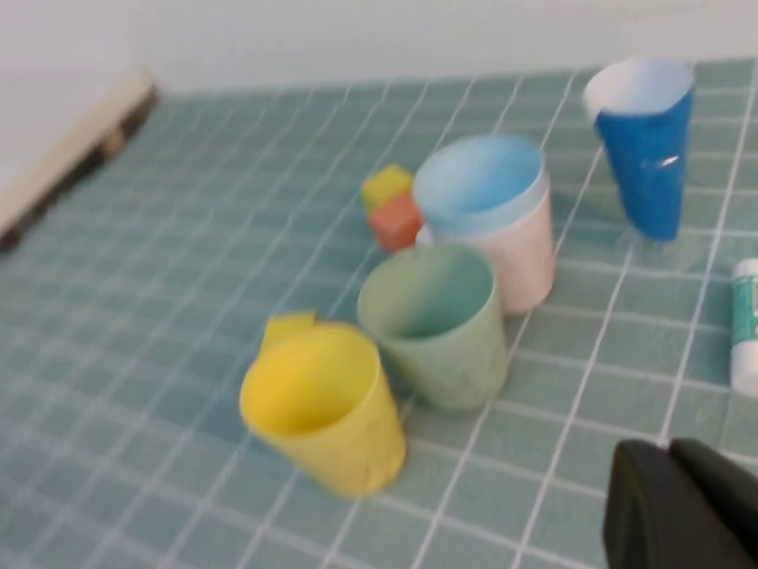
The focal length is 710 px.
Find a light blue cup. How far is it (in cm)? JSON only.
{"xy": [480, 184], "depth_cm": 44.9}
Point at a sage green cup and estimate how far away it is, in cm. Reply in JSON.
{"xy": [428, 302], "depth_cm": 43.4}
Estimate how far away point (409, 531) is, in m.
0.391
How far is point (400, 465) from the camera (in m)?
0.420
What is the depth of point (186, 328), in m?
0.570
